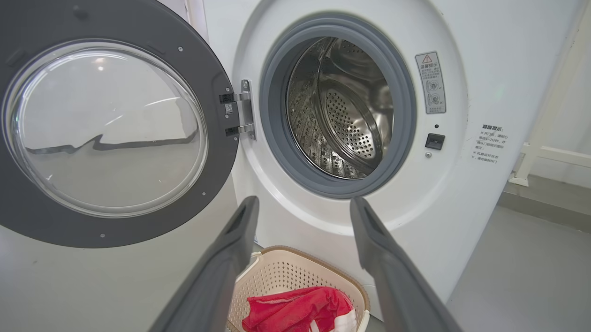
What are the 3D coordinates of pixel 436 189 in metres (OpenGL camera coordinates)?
(0.216, -0.037, -0.351)

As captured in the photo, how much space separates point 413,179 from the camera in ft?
1.231

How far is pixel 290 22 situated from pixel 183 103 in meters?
0.245

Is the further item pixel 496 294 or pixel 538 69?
pixel 496 294

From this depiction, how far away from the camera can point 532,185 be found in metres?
0.933

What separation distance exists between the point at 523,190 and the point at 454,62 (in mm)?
997

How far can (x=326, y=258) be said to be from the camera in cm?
55.6

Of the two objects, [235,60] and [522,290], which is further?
[522,290]

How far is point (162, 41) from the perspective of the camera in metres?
0.389

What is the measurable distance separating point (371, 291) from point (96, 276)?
0.801 m

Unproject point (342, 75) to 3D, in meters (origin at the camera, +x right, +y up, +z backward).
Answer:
(0.148, 0.287, -0.730)

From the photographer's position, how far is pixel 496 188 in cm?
29.2

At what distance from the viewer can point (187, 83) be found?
17.12 inches

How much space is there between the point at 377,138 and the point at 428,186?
0.417 m

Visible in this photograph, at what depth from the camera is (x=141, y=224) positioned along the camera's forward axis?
459mm

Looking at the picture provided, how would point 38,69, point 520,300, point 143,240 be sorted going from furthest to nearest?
point 520,300 → point 143,240 → point 38,69

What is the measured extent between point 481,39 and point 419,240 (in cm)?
30.2

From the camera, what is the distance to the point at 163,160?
0.442m

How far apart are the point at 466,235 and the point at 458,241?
17 mm

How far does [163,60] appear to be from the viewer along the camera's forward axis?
399 millimetres

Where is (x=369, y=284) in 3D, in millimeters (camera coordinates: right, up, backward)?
(160, -258, -495)

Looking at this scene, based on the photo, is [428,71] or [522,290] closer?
[428,71]

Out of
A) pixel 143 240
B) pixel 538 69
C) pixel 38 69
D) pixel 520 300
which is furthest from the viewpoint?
pixel 520 300
